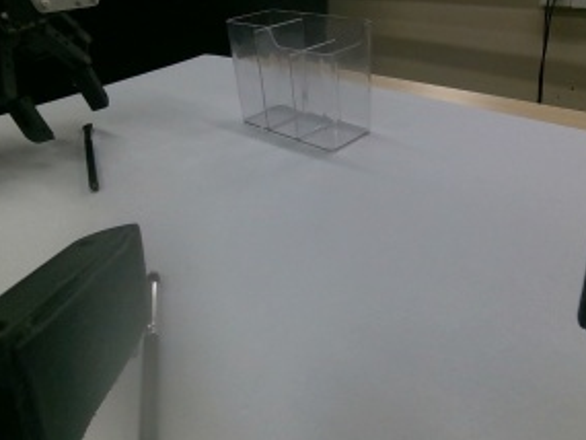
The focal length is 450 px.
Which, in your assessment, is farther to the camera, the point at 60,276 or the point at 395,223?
the point at 395,223

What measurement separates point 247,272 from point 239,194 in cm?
9.3

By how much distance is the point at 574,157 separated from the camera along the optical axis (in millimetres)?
343

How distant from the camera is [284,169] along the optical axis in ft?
1.219

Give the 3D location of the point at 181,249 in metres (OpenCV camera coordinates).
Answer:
(-0.071, 0.019, 0.292)

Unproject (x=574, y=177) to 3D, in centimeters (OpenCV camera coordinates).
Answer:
(20.9, -3.1, 31.6)

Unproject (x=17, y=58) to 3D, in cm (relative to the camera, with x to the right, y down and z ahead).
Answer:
(-23.4, -13.8, 39.1)

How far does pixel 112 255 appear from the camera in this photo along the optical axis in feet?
0.252

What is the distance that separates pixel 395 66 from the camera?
1.624 metres

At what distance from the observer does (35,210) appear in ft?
1.153

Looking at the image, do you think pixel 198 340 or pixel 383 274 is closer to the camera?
pixel 198 340

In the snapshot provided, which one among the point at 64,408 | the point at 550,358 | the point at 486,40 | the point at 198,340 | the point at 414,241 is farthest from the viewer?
the point at 486,40

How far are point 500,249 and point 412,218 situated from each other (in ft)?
0.196

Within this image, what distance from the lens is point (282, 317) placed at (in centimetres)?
23.5

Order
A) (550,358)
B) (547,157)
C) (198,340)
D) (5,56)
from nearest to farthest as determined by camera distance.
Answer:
(550,358) → (198,340) → (547,157) → (5,56)

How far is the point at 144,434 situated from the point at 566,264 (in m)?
0.232

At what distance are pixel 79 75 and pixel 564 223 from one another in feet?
1.424

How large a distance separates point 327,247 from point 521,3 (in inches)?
52.84

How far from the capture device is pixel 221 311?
24.4 cm

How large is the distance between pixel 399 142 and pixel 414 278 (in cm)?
17.9

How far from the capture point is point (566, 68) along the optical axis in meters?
1.264

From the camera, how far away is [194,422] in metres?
0.191

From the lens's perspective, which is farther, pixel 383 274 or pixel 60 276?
pixel 383 274
